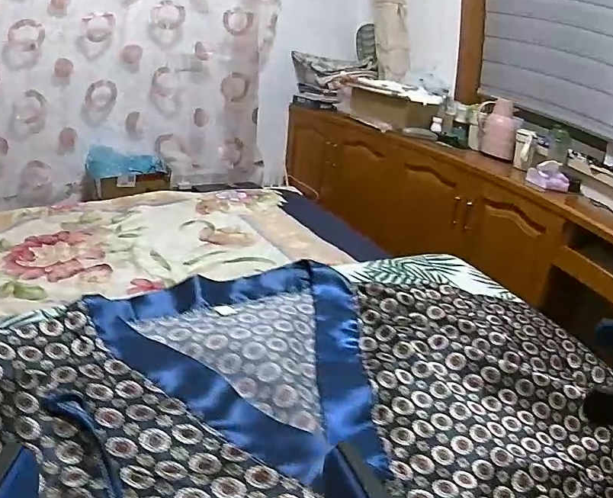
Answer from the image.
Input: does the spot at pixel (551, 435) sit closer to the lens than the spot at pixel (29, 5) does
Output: Yes.
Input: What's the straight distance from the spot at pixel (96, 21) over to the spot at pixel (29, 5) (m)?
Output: About 0.29 metres.
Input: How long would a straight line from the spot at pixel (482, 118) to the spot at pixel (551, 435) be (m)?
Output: About 1.71 metres.
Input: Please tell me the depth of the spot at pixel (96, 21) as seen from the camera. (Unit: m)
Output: About 1.68 metres.
